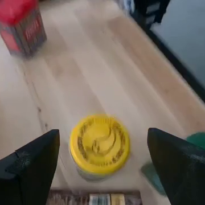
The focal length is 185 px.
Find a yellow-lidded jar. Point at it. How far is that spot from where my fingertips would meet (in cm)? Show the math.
Where the fingertips would meet: pixel (104, 136), depth: about 11.0 cm
Yellow-lidded jar: pixel (99, 143), depth: about 15.4 cm
Ahead = object depth - fingertip depth = 15.4 - 11.0 = 4.4 cm
Right of the fingertips: about 0.0 cm
Down from the fingertips: about 1.4 cm
Distance = sqrt(ahead^2 + right^2 + down^2) = sqrt(4.4^2 + 0.0^2 + 1.4^2) = 4.6 cm
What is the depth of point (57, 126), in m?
0.263
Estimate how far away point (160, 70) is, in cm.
30.5
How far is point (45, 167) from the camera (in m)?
0.075
